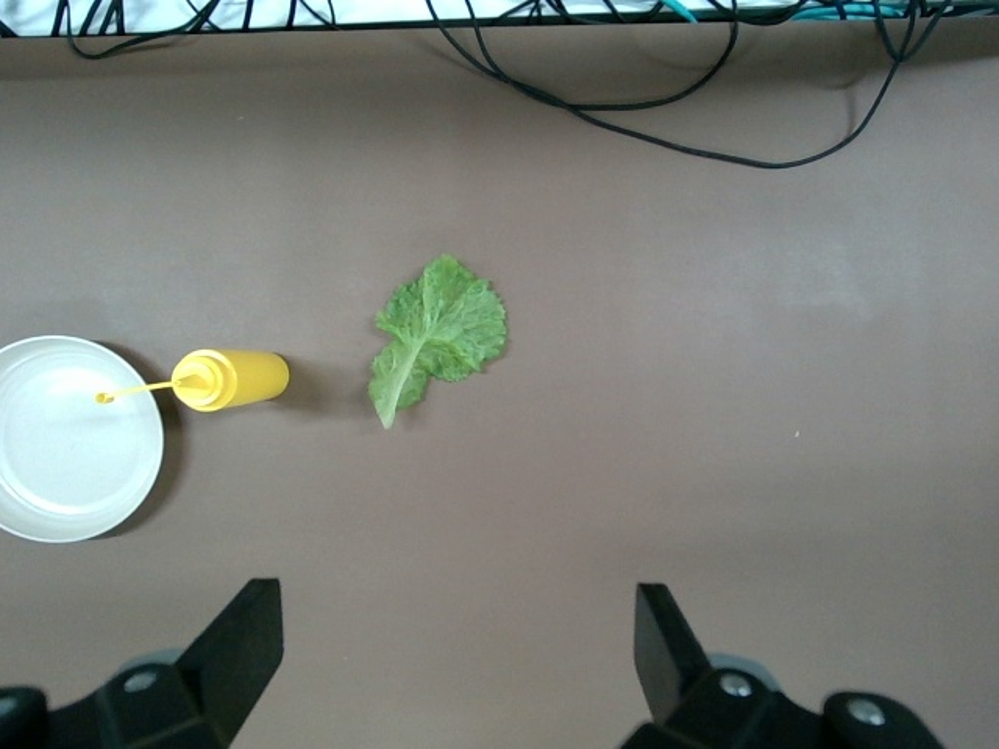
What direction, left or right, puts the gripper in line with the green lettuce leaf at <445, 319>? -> Left.
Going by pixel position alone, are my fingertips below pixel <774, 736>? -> No.
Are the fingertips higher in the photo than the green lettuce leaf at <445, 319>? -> No.
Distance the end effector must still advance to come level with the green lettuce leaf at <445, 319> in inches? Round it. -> ~17 inches.
